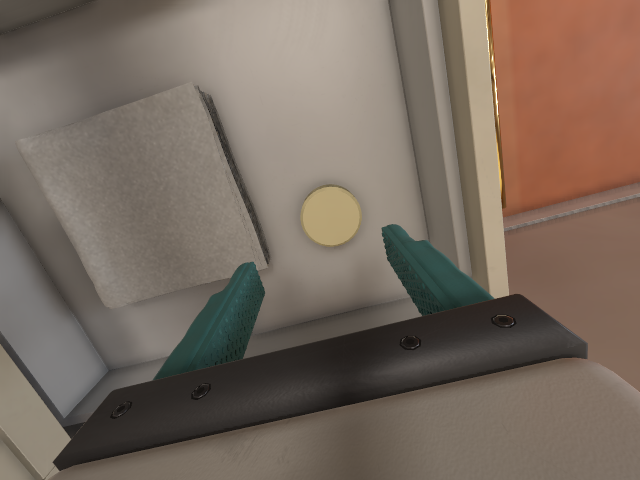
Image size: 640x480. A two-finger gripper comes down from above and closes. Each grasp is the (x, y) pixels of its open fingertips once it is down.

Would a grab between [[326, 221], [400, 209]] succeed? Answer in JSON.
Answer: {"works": false, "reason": "finger_hits_object"}

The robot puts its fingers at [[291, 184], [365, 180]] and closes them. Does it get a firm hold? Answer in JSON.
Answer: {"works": false, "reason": "slips"}

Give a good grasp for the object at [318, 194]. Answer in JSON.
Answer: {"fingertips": [[293, 220], [367, 206]]}

